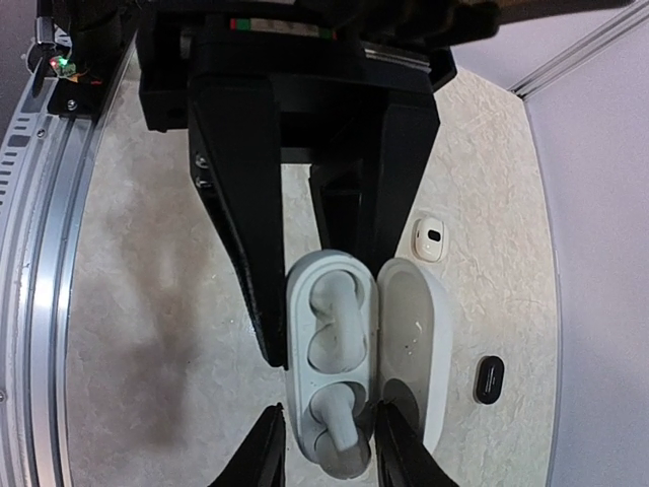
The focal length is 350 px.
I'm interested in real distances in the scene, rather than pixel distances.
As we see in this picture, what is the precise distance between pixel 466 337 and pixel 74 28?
1.892 ft

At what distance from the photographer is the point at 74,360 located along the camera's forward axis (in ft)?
0.829

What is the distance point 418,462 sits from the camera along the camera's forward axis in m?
0.061

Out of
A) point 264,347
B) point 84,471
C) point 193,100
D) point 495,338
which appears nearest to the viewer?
point 193,100

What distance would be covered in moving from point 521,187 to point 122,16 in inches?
26.40

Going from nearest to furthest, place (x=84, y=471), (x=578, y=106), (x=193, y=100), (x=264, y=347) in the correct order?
(x=193, y=100)
(x=264, y=347)
(x=84, y=471)
(x=578, y=106)

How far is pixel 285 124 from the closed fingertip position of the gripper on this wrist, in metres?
0.101

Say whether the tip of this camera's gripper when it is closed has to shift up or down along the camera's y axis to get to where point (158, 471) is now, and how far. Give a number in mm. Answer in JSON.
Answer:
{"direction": "down", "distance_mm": 169}

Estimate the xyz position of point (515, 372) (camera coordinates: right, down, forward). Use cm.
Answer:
(28.7, 19.8, 44.6)

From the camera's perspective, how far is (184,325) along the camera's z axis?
0.993 ft

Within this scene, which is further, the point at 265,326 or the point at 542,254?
the point at 542,254

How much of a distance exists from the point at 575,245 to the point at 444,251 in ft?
1.101

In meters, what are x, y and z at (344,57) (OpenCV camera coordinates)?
(0.005, -0.050, 0.085)

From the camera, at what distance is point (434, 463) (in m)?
0.061

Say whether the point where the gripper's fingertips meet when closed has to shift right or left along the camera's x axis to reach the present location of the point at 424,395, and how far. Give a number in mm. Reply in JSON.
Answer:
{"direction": "right", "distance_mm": 23}

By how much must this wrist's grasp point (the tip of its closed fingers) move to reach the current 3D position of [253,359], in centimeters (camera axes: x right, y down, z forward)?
(-7.3, 6.2, 22.6)

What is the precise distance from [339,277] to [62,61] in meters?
0.374

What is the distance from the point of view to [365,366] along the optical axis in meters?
0.090

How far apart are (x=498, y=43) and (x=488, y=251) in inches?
16.65

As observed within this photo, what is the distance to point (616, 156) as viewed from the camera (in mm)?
449

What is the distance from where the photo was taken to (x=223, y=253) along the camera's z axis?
0.333 m

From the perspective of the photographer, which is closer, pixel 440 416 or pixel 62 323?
pixel 440 416

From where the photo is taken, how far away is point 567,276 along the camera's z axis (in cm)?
53.6

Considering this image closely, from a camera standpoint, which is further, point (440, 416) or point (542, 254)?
point (542, 254)

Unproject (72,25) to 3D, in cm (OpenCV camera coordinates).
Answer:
(-24.2, -20.6, 22.3)

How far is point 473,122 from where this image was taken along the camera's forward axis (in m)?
0.524
